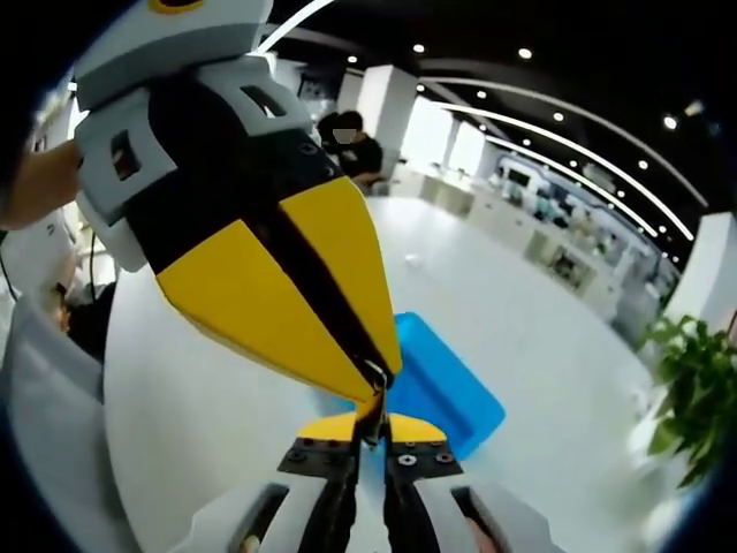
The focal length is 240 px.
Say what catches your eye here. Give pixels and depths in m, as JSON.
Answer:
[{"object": "container", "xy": [443, 393], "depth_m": 0.267}]

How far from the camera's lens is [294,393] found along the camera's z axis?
23.6 centimetres

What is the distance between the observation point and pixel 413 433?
84 millimetres

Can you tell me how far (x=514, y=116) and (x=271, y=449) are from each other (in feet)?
17.833

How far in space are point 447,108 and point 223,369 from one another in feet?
17.634

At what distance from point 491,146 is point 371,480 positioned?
5.998 meters

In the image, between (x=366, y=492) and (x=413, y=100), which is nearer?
(x=366, y=492)

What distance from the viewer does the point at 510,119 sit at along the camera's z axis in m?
3.182

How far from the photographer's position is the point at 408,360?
1.004ft

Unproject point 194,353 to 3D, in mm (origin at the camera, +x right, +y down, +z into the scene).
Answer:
(-214, 70, 232)

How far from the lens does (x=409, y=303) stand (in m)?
0.412

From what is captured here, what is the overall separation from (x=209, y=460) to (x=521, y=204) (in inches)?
200.04

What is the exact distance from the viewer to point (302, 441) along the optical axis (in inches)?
2.97

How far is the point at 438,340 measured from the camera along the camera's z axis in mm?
274

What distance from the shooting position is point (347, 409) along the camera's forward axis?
0.775 ft

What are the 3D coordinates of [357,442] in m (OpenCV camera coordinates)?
(-0.005, 0.057, 0.081)

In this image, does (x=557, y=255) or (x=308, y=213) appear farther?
(x=557, y=255)

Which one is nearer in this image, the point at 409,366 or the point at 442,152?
the point at 409,366
